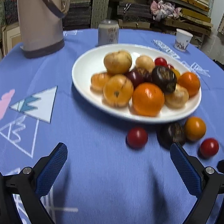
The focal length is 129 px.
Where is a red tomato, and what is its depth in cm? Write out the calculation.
Location: (137, 138)
Edges: (133, 149), (141, 127)
Apparent size = sqrt((141 - 133)^2 + (149 - 127)^2) = 23 px
True size: about 2.9 cm
Depth = focal length * true size / apparent size = 129 * 2.9 / 23 = 16.3 cm
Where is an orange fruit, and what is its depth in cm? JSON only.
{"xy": [195, 128], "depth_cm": 15.9}
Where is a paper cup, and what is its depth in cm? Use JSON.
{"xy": [182, 39], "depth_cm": 42.0}
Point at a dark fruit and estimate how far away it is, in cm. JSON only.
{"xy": [173, 134], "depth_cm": 15.8}
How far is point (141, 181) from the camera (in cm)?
13.4
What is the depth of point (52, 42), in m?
0.33
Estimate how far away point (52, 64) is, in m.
0.30
